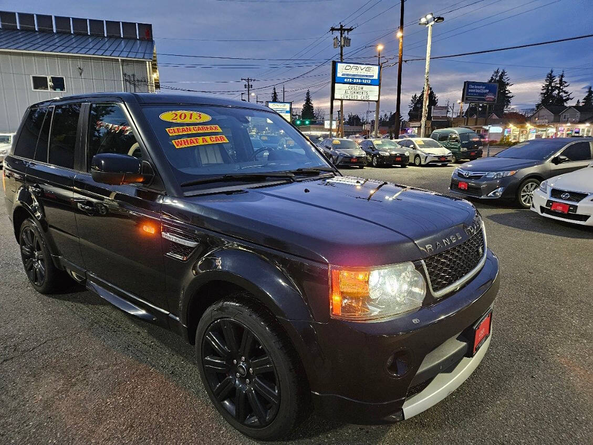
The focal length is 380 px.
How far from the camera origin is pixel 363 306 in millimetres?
1668

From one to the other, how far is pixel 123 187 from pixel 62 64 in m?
28.0

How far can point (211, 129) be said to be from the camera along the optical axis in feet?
9.13

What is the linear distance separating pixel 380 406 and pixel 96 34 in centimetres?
3434

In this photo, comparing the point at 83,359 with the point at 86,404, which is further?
the point at 83,359

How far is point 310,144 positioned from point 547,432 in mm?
2688

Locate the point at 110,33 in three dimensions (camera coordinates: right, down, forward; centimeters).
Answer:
(-1407, -1431, 2886)

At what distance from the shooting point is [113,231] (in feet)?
8.66

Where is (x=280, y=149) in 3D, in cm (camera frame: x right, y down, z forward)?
(-14, -61, 320)

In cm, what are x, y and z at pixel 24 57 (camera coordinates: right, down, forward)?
(-1717, -1041, 2406)

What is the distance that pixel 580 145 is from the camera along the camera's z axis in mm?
8836

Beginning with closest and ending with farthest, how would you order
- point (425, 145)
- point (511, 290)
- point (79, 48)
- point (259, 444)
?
point (259, 444) → point (511, 290) → point (425, 145) → point (79, 48)

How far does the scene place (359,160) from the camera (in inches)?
735

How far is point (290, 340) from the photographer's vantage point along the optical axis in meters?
1.80

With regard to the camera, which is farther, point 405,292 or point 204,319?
point 204,319

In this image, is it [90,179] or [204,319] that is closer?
[204,319]

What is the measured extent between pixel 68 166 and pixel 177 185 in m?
1.44

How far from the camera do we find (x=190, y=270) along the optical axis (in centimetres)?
214

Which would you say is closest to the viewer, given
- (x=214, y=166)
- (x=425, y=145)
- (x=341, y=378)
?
(x=341, y=378)

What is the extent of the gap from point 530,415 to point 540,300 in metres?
1.97

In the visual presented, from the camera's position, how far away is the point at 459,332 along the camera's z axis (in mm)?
1893

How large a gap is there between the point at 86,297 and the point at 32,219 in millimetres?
900

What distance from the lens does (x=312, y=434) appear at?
2088 mm
